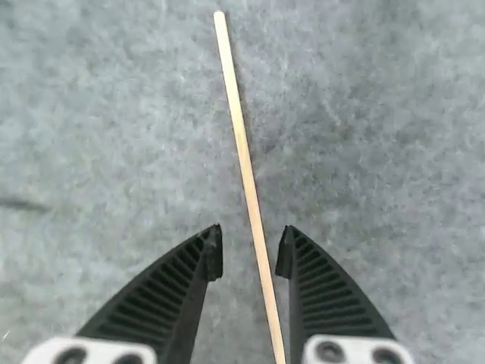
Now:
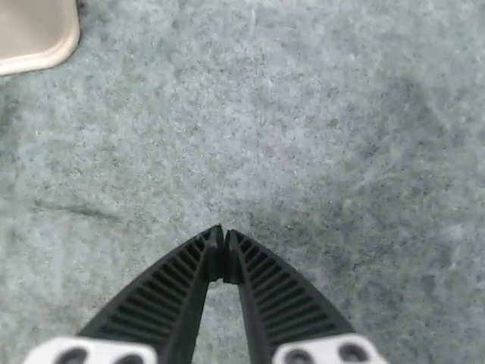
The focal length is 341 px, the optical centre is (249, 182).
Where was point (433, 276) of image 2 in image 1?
hidden
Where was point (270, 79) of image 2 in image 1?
[182, 73]
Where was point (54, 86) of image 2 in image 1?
out of view
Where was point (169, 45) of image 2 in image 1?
[79, 35]
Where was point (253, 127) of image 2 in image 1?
[166, 122]
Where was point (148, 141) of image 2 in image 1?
[66, 135]
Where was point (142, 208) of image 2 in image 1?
[67, 199]
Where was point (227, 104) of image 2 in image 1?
[141, 98]
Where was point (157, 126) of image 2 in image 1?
[73, 120]
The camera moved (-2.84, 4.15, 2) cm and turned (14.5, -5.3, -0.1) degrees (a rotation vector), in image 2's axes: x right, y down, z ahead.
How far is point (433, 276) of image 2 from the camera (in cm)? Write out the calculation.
Same point in image 1: hidden, so can't triangulate
Estimated depth ≈ 15.0 cm
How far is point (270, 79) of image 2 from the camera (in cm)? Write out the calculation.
Same point in image 1: (182, 73)
Lens distortion: small
Corrected for the turn = (182, 73) rotated by (-14.5, 5.3, 0.1) degrees = (217, 164)
Parallax in y = 164 - 79 = 85 px
Pixels from centre = 164 - 182 = -18 px
Depth = (focal length * move down - pixels from centre * move ahead) / parallax = (341 * 4.15 - (-18) * 2) / 85 = (1415.15 - (-36)) / 85 = 1451.15 / 85 = 17.1 cm
